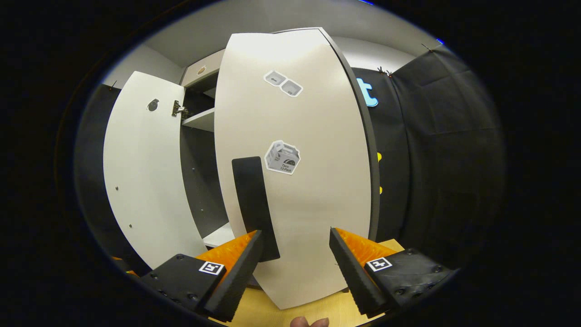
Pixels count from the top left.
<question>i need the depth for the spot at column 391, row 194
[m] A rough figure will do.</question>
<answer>Somewhere near 0.87 metres.</answer>
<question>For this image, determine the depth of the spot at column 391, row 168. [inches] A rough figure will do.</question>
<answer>The camera is 34 inches from the spot at column 391, row 168.</answer>
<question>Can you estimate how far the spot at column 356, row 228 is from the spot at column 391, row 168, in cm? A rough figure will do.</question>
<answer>It's about 87 centimetres.</answer>
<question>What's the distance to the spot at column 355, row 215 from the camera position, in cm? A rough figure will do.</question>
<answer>24 centimetres, roughly.</answer>
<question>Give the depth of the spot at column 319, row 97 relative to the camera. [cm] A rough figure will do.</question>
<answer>I'd estimate 23 centimetres.</answer>
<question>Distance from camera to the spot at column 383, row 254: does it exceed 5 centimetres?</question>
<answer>yes</answer>
